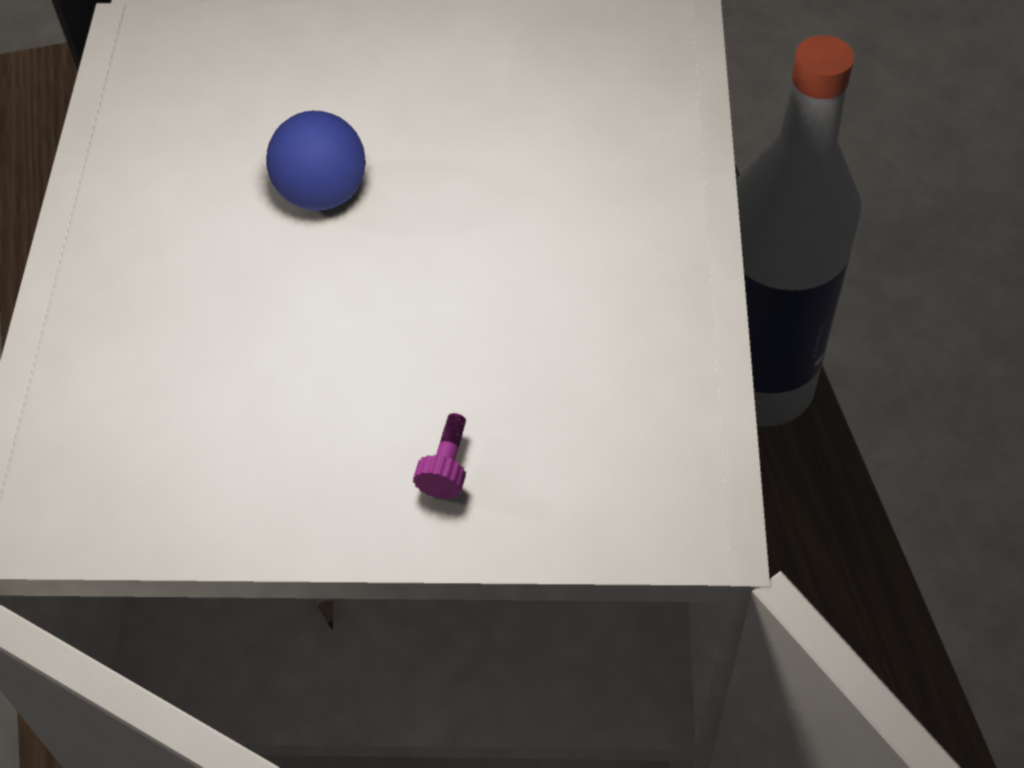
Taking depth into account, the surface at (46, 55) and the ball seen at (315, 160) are 70.1 centimeters apart.
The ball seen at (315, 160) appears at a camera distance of 61.2 centimeters.
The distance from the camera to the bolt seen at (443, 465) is 54.8 centimeters.
